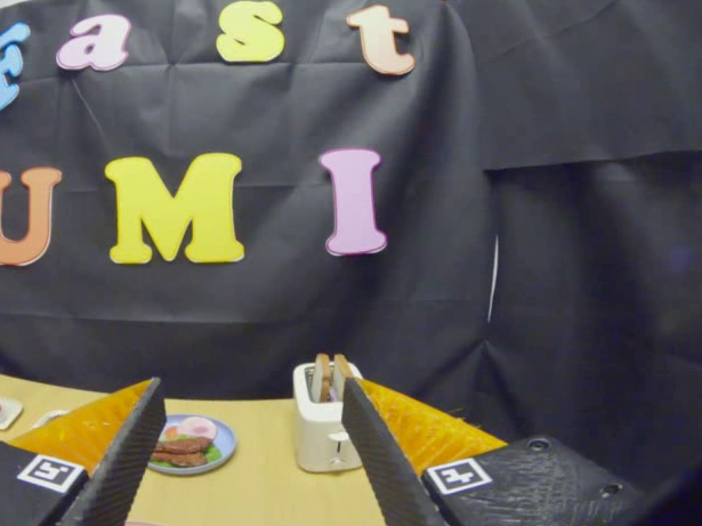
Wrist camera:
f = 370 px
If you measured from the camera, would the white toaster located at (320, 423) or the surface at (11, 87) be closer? Going with the white toaster located at (320, 423).
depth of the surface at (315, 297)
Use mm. Estimated at 930 millimetres.
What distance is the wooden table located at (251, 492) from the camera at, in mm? 472 millimetres or so.
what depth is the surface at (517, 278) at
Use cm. About 91 centimetres from the camera.
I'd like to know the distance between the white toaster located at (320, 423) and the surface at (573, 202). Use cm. About 72 centimetres, straight-line.
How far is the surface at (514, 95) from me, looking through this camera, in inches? Looks like 32 inches.
